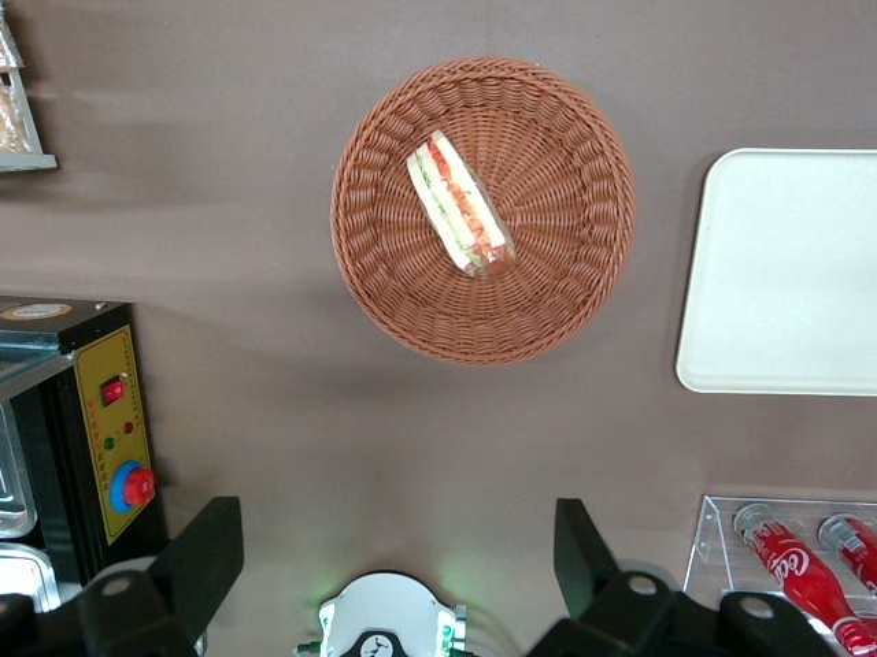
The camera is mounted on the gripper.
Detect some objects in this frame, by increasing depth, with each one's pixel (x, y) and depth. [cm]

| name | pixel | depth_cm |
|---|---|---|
| wrapped sandwich | [452, 197] | 46.9 |
| brown wicker basket | [551, 163] | 52.9 |
| red soda bottle | [802, 575] | 55.2 |
| white tray | [783, 289] | 57.4 |
| clear plastic bin | [720, 564] | 69.0 |

